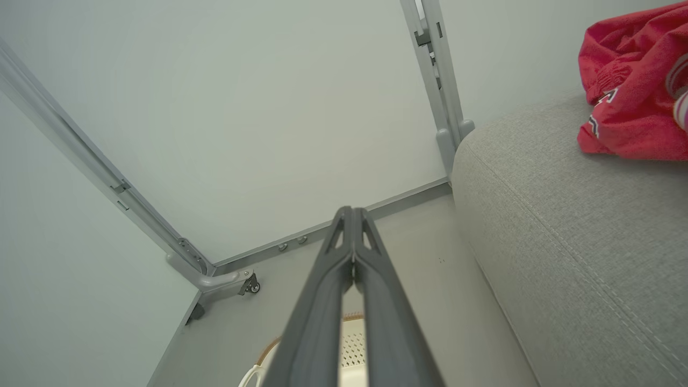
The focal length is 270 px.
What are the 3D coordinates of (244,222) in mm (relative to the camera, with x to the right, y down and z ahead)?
(-332, 102, 884)

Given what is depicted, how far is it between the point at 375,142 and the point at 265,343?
614mm

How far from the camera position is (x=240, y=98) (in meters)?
0.68

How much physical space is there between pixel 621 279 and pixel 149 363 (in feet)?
3.01

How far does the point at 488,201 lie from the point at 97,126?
0.97m

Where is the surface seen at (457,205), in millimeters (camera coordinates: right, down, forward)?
(220, 26, 513)

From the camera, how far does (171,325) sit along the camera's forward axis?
0.74 meters

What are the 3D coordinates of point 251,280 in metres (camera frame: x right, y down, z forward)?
(-0.294, 0.284, 0.842)

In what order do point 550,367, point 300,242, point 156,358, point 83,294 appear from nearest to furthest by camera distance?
point 550,367 < point 83,294 < point 156,358 < point 300,242

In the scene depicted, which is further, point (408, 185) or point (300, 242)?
point (300, 242)

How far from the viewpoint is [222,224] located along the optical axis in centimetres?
88.5

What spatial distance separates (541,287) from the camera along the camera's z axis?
0.25 metres

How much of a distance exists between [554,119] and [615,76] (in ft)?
0.27

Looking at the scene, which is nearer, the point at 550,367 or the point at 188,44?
the point at 550,367

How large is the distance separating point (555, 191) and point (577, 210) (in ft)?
0.11

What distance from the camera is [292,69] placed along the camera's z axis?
0.65 m

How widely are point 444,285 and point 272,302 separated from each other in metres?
0.50

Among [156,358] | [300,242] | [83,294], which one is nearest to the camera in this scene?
[83,294]

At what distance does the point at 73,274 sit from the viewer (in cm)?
56.6

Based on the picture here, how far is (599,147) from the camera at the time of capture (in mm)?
249

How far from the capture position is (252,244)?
0.93 meters

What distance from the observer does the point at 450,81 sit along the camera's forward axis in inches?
25.98
